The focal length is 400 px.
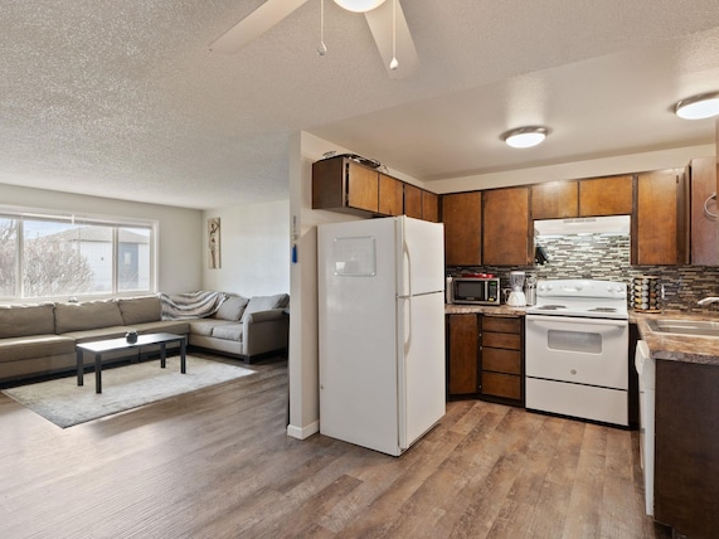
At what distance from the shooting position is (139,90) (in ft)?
7.50

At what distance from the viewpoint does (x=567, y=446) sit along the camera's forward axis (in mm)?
2861

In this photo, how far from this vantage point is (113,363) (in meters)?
4.97

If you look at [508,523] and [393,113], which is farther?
[393,113]

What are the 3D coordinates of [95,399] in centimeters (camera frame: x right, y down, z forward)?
(-250, 123, 370)

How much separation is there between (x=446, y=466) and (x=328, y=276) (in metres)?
1.48

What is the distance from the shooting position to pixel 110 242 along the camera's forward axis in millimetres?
5926

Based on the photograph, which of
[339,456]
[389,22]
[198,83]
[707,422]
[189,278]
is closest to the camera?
[389,22]

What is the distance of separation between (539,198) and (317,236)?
228 centimetres

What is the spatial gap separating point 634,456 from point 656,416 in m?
1.06

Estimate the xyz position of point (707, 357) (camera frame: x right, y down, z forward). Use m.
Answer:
(1.49, 0.37, 1.78)

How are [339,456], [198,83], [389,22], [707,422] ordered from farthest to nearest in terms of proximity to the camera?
[339,456] → [198,83] → [707,422] → [389,22]

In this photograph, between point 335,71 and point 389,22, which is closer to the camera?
point 389,22

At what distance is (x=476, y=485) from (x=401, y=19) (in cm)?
236

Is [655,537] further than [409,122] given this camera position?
No

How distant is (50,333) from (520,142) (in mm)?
5540

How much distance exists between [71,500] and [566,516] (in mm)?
2582

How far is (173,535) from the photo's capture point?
72.5 inches

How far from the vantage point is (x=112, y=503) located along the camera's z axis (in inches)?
82.3

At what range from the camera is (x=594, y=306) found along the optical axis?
372 centimetres

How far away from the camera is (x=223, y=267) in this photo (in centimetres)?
692

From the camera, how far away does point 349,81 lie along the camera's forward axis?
2.20 meters

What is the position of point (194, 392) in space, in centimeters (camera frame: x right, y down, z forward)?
(-167, 124, 401)
